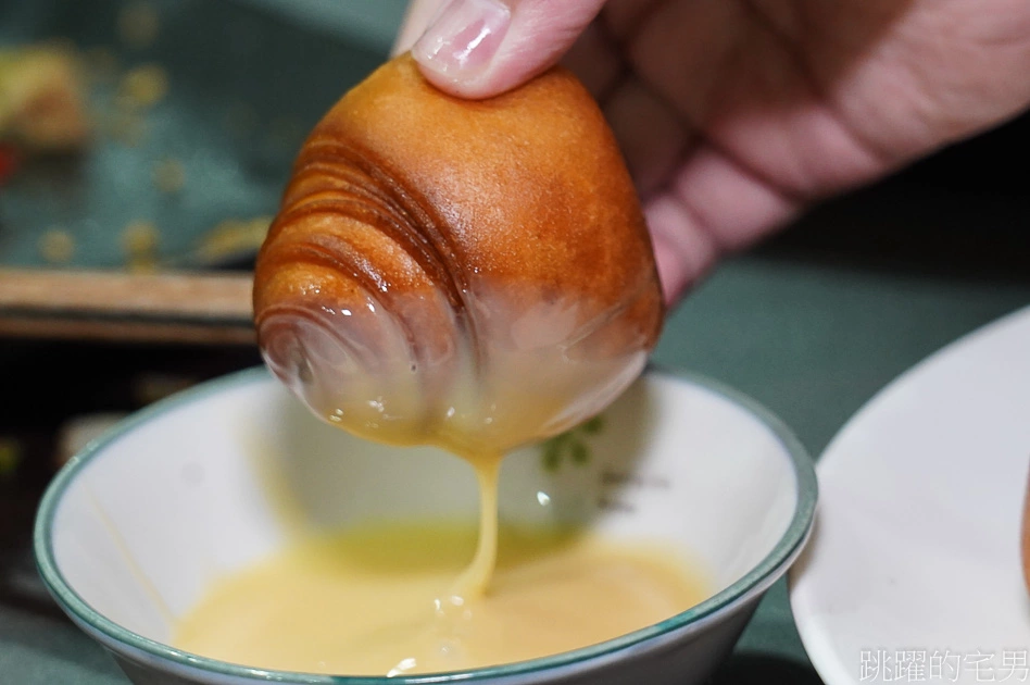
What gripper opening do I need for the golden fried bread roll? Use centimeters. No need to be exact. 5 centimeters
